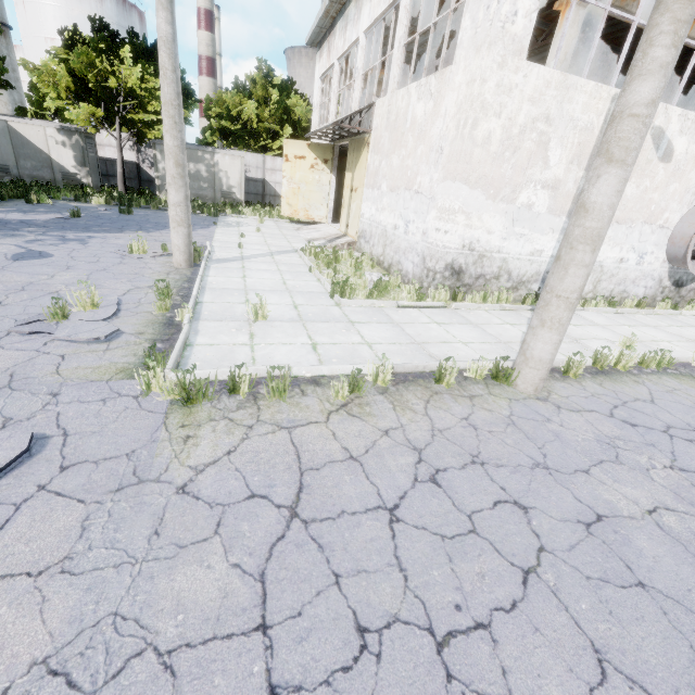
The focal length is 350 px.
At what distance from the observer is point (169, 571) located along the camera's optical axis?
2367mm

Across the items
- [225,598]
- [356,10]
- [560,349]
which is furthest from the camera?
[356,10]

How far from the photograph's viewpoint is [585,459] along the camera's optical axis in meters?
4.04

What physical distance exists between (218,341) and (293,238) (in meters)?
11.4

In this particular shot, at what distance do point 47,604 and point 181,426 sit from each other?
173 centimetres

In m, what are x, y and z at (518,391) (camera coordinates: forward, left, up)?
(5.34, -2.63, -0.68)

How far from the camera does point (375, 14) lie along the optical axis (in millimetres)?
12578

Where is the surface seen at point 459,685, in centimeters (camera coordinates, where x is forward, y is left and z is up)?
(201, -65, -196)

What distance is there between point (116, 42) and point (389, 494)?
32542 mm

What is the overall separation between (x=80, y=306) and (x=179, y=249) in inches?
139

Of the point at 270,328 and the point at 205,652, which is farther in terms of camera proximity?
the point at 270,328

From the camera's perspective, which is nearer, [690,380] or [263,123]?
[690,380]

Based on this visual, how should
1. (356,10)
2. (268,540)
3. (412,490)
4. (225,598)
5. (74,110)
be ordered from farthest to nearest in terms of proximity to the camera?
1. (74,110)
2. (356,10)
3. (412,490)
4. (268,540)
5. (225,598)

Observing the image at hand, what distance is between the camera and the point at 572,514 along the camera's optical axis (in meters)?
3.28

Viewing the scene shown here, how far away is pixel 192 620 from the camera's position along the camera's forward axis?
2.13m

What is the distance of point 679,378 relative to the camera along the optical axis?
6629 mm

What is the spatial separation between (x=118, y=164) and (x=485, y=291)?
902 inches

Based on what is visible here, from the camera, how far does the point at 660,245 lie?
10953mm

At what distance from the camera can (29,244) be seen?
9266 mm

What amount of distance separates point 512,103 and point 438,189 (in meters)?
2.25

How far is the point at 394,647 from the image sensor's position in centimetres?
214

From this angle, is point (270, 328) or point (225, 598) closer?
point (225, 598)

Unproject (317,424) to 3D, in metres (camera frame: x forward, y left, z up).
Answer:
(4.00, 0.34, -0.88)
